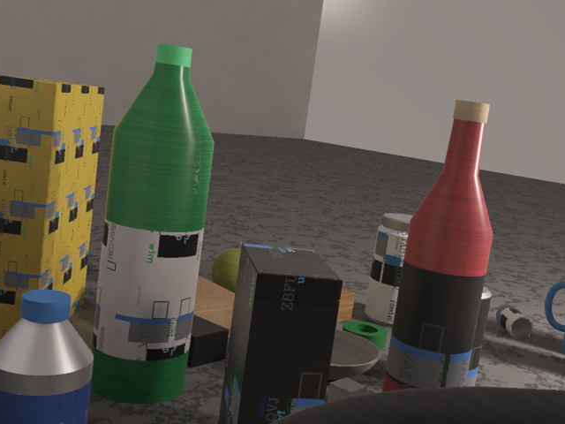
- Depth reading at point (466, 352) (centimetres)?
- Around 64.0 centimetres
- From this vantage point, how far off is the bottle near (443, 268) (centimetres)?
- Around 61.8 centimetres
- What's the distance to the battery near (514, 321) from the camera position (centimetres)?
- Around 97.6 centimetres
- What's the length of the vector from point (466, 352) to the battery near (514, 321) (centimetres)?
- Around 37.1 centimetres
- Is it the case that point (24, 367) lies farther from the camera than point (262, 227)? Return a boolean.
- False
